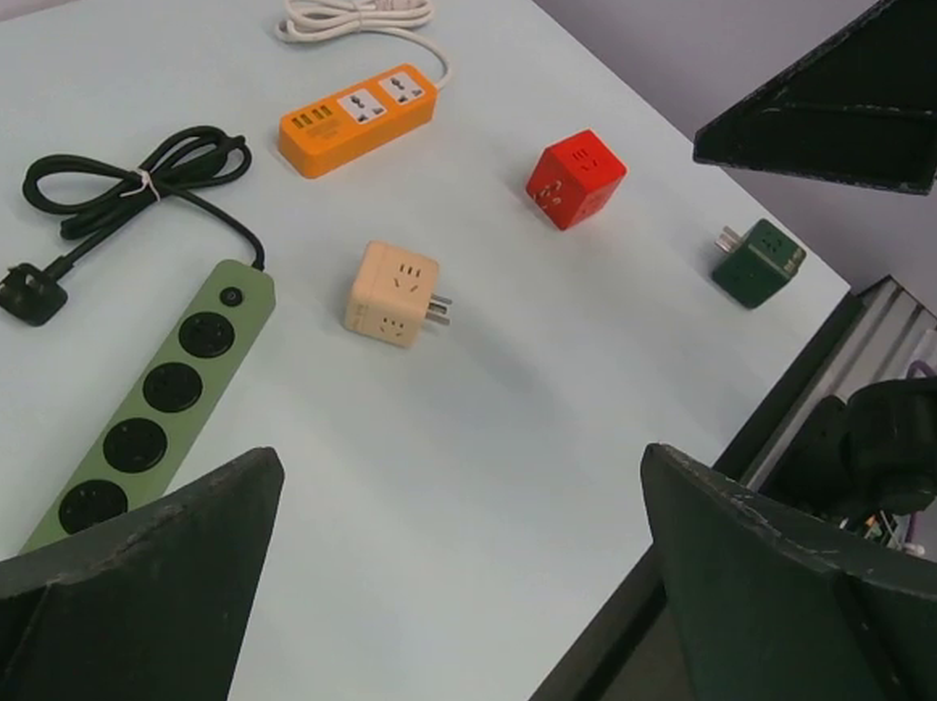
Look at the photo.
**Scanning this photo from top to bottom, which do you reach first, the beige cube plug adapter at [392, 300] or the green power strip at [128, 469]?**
the beige cube plug adapter

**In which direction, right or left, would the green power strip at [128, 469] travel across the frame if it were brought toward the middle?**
right

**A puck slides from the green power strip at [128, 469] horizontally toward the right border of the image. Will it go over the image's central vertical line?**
yes

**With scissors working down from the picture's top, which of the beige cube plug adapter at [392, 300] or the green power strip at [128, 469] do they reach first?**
the beige cube plug adapter

